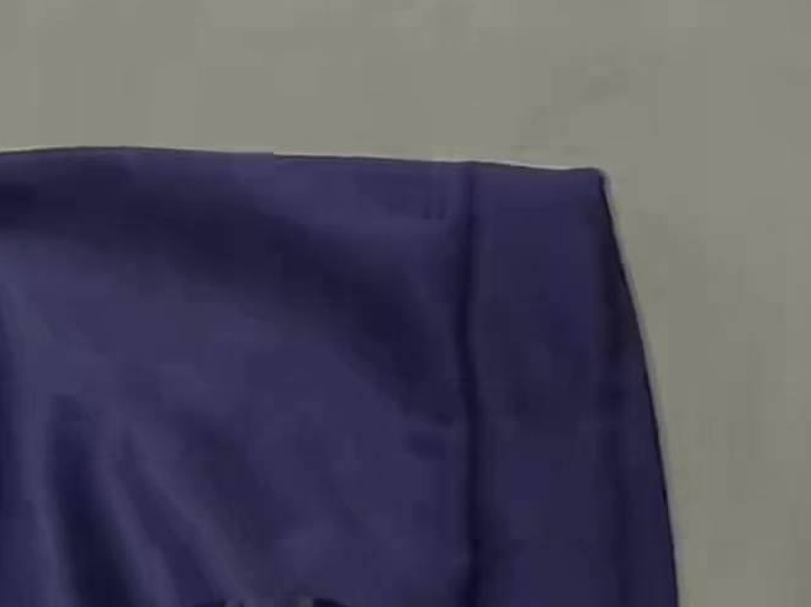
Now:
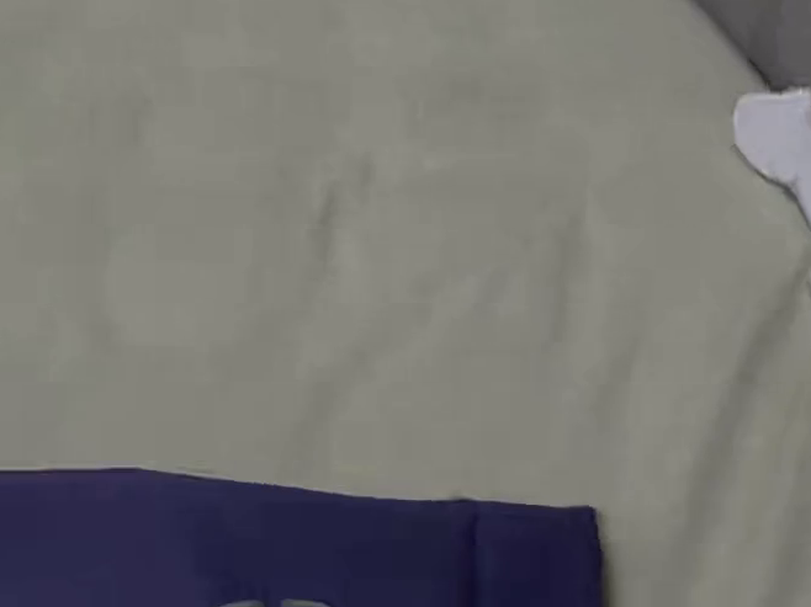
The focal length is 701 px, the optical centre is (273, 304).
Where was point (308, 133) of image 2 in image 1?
[377, 126]
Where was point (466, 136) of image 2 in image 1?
[611, 158]
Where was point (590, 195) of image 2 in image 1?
[782, 285]
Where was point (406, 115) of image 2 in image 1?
[523, 110]
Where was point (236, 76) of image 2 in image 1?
[273, 19]
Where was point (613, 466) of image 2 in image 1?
out of view
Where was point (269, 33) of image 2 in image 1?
out of view
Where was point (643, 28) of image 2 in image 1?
out of view
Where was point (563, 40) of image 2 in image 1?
[727, 17]
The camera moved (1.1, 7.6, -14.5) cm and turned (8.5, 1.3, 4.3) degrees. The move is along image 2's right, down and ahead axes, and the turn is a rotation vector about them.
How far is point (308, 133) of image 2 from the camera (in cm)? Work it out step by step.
Match in image 1: (377, 126)
Lens distortion: small
Corrected for the turn = (377, 126) rotated by (-8.5, -1.3, -4.3) degrees = (349, 227)
Parallax in y = 227 - 133 = 94 px
Pixels from centre = 227 - 304 = -77 px
Depth = (focal length * move down - pixels from centre * move ahead) / parallax = (701 * 7.6 - (-77) * (-14.5)) / 94 = (5327.6 - 1116.5) / 94 = 4211.1 / 94 = 44.8 cm
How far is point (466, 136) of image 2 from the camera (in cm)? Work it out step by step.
Match in image 1: (611, 158)
Lens distortion: too large to triangulate
Estimated depth ≈ 42.7 cm
